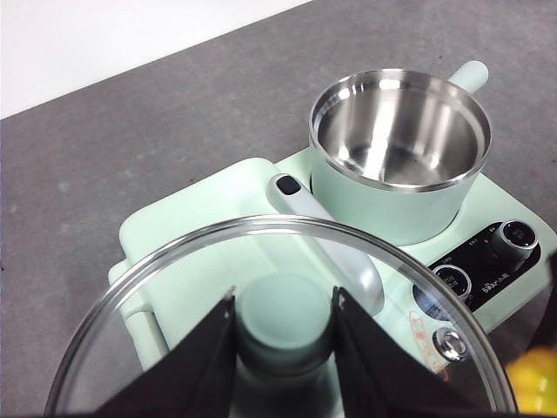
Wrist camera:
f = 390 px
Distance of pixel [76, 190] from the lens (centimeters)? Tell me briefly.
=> The distance between the lens and pixel [76, 190] is 51.0 centimeters.
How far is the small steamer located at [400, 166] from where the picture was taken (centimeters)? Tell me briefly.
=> Measured from the camera, the small steamer located at [400, 166] is 41.6 centimeters away.
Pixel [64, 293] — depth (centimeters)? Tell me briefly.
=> Measured from the camera, pixel [64, 293] is 42.2 centimeters away.
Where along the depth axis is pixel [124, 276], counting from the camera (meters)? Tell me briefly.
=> In camera coordinates, pixel [124, 276] has a depth of 0.158 meters.
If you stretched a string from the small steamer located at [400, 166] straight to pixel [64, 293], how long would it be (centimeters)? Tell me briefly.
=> distance from the small steamer located at [400, 166] to pixel [64, 293] is roughly 38.0 centimeters
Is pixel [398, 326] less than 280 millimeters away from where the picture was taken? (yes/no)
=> yes
